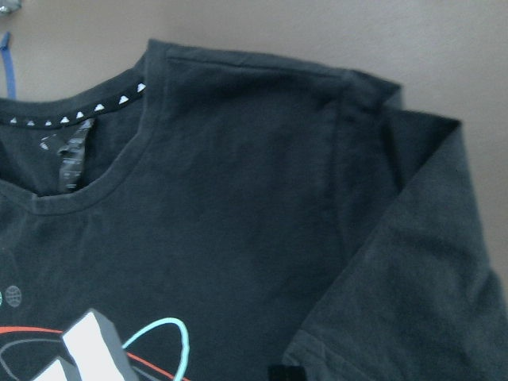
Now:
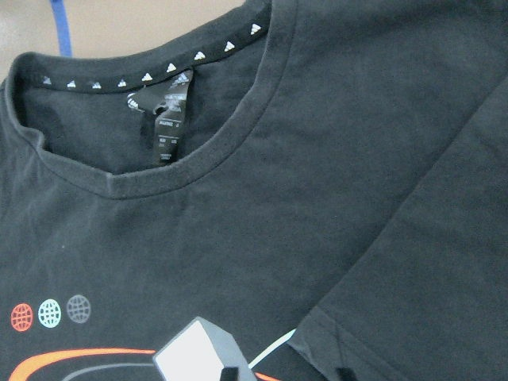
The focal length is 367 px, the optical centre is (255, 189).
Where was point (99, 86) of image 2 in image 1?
[32, 124]
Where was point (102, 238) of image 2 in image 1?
[30, 244]
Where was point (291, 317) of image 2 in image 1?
[153, 312]
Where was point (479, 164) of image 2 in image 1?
[283, 208]
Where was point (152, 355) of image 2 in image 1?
[60, 334]
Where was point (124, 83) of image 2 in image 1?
[49, 123]
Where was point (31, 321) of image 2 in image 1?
out of view
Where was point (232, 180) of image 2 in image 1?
[118, 207]
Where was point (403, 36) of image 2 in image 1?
[243, 102]
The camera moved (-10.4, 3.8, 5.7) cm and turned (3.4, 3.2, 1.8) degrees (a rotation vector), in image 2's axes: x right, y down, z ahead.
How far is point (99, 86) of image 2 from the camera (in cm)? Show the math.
In image 1: (32, 124)
Lens distortion: small
Without the rotation = (32, 124) rotated by (-3.4, -3.2, -1.8) degrees = (3, 152)
Disparity in x = 3 − 99 = -96 px
Pixels from centre = 3 − 255 = -252 px
Depth = (focal length × move right − pixels from centre × move ahead) ÷ disparity = (367 × (-10.4) − (-252) × 5.7) ÷ (-96) = (-3816.8 − (-1436.4)) ÷ (-96) = -2380.4 ÷ (-96) = 24.8 cm
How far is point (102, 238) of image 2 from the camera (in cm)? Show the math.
In image 1: (30, 244)
Lens distortion: small
Without the rotation = (30, 244) rotated by (-3.4, -3.2, -1.8) degrees = (0, 277)
Disparity in x = 0 − 102 = -102 px
Pixels from centre = 0 − 255 = -255 px
Depth = (focal length × move right − pixels from centre × move ahead) ÷ disparity = (367 × (-10.4) − (-255) × 5.7) ÷ (-102) = (-3816.8 − (-1453.5)) ÷ (-102) = -2363.3 ÷ (-102) = 23.2 cm
